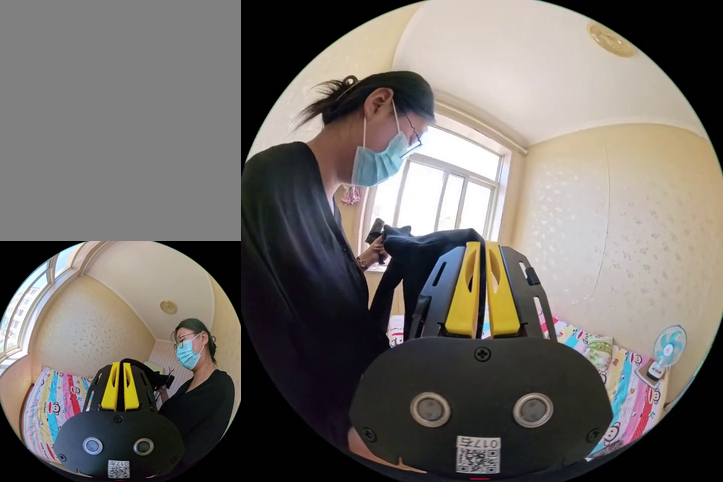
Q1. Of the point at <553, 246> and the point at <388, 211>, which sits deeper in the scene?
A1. the point at <553, 246>

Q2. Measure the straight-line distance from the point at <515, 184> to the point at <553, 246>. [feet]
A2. 3.7 feet

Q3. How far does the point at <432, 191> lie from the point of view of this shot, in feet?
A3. 5.5 feet

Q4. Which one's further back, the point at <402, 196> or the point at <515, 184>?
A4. the point at <515, 184>

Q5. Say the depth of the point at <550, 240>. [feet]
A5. 5.5 feet

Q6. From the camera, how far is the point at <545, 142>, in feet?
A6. 5.6 feet

